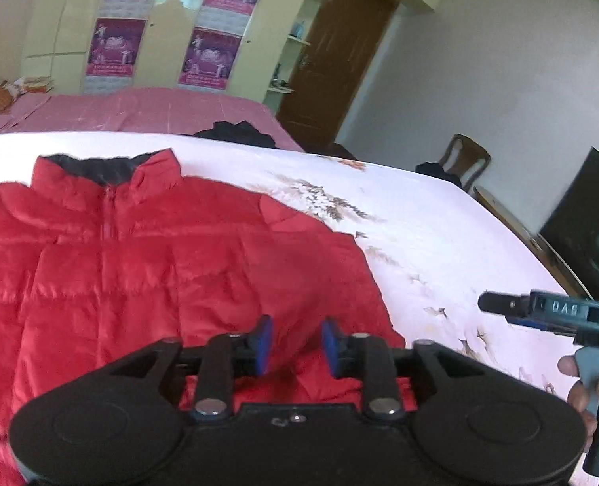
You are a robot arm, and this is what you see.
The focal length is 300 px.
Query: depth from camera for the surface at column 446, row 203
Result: ~70.1 cm
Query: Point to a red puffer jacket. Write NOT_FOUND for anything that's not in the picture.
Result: column 147, row 269
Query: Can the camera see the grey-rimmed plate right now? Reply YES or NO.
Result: NO
